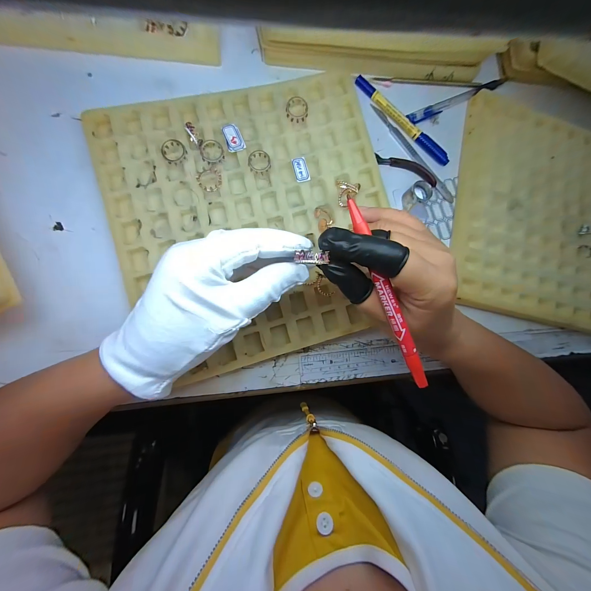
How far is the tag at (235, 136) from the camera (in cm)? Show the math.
Opposite edges: (229, 124), (238, 152)
Real size parallel to the image plane ≈ 2.9 cm
Size in pixels = sqrt((238 - 229)^2 + (152 - 124)^2) = 29 px
Focal length ≈ 250 px
Depth = focal length * real size / size in pixels = 250 * 2.9 / 29 = 25.0 cm
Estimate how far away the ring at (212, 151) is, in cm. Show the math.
Opposite edges: (199, 151), (224, 151)
Real size parallel to the image plane ≈ 2.3 cm
Size in pixels = 224 - 199 = 25 px
Depth = focal length * real size / size in pixels = 250 * 2.3 / 25 = 23.0 cm
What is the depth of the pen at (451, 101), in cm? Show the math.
Opposite edges: (409, 120), (505, 81)
Real size parallel to the image plane ≈ 12.6 cm
Size in pixels = sqrt((505 - 409)^2 + (120 - 81)^2) = 104 px
Depth = focal length * real size / size in pixels = 250 * 12.6 / 104 = 30.3 cm
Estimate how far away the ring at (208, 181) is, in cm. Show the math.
Opposite edges: (196, 178), (221, 178)
Real size parallel to the image plane ≈ 2.4 cm
Size in pixels = 221 - 196 = 25 px
Depth = focal length * real size / size in pixels = 250 * 2.4 / 25 = 24.0 cm
